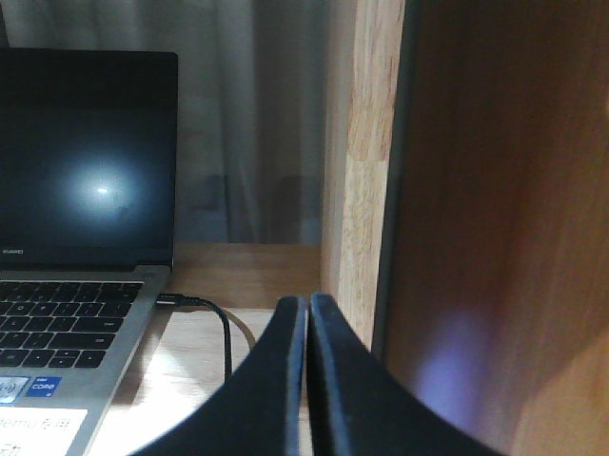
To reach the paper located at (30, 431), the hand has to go left.
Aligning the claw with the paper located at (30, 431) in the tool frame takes 16.4 cm to the left and 15.7 cm down.
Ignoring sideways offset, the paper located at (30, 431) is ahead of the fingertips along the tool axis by 12.1 cm.
